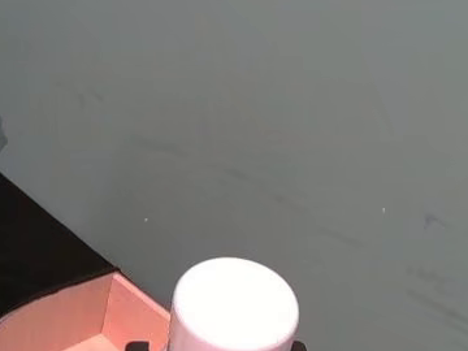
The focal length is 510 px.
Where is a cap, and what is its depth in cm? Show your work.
Pixel: (234, 321)
Edges: (170, 315), (290, 345)
Apparent size = sqrt((290 - 170)^2 + (345 - 315)^2) = 124 px
True size: about 3.2 cm
Depth = focal length * true size / apparent size = 510 * 3.2 / 124 = 13.2 cm
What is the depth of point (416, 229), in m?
0.379
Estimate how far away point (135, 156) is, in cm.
57.2
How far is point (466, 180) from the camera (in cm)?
35.0
